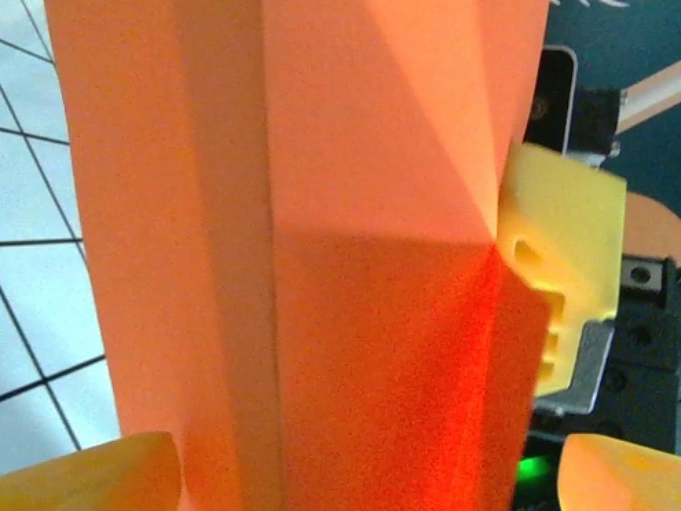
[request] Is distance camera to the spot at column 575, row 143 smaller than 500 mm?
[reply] Yes
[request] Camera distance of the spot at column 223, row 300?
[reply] 76 mm
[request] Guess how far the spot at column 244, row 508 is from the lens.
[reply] 84 mm
